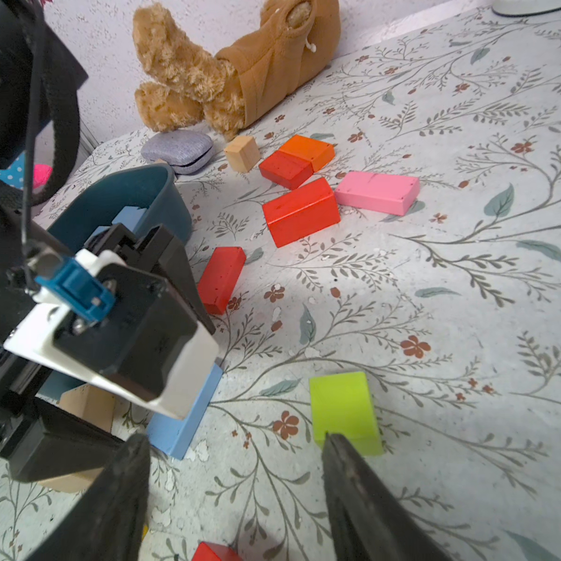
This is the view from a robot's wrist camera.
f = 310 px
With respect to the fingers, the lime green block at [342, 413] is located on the right.
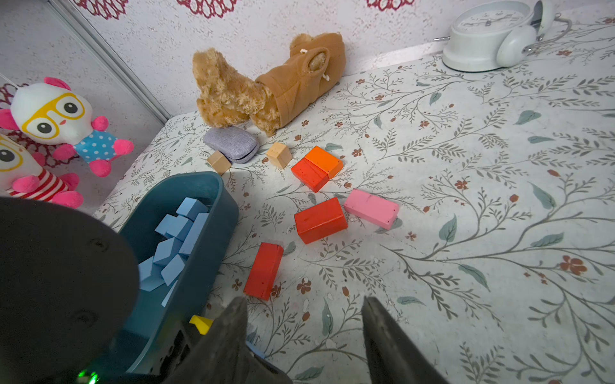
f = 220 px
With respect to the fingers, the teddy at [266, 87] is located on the left.
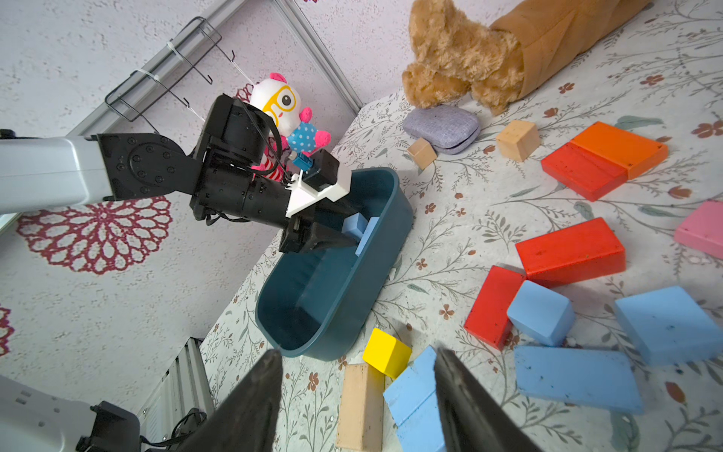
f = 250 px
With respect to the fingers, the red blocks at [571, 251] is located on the right.
